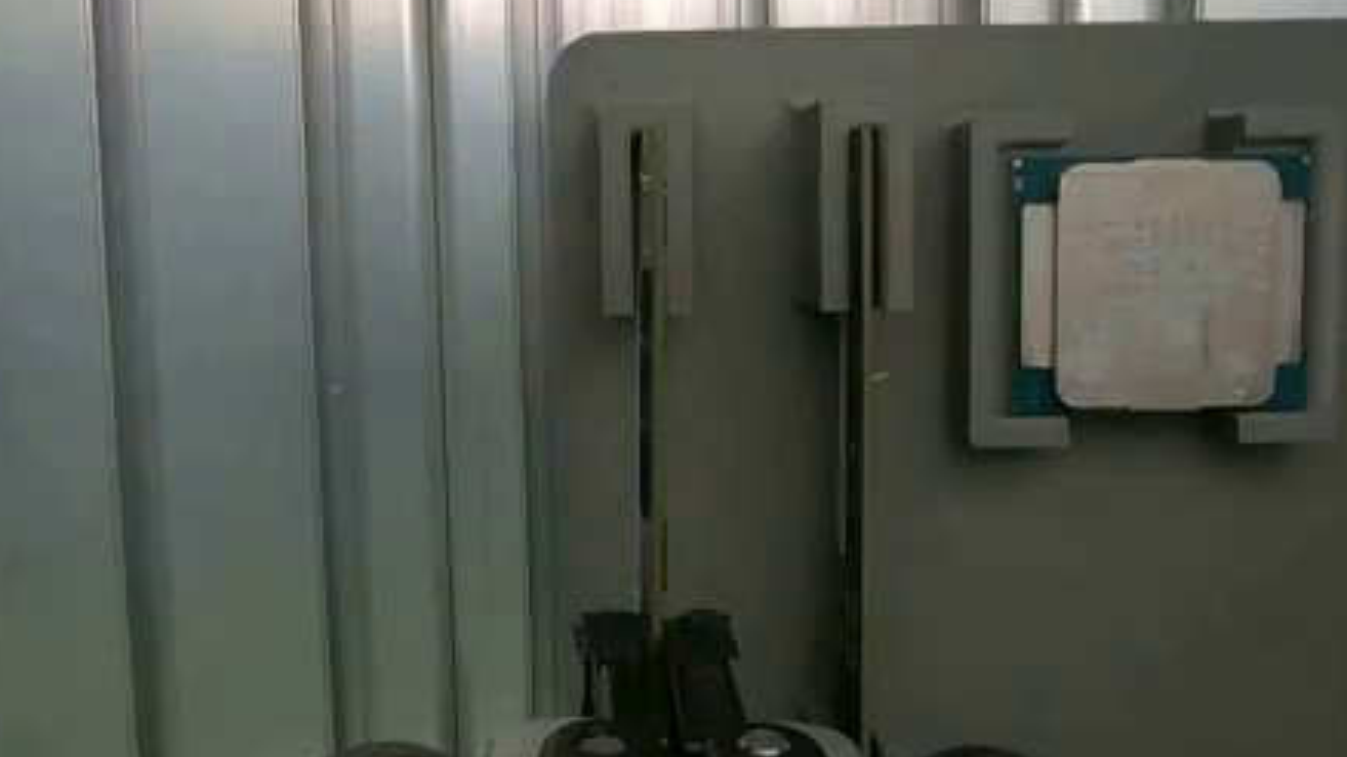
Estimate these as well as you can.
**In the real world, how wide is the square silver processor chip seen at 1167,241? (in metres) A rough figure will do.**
0.04 m

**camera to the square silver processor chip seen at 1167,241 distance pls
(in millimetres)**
207 mm

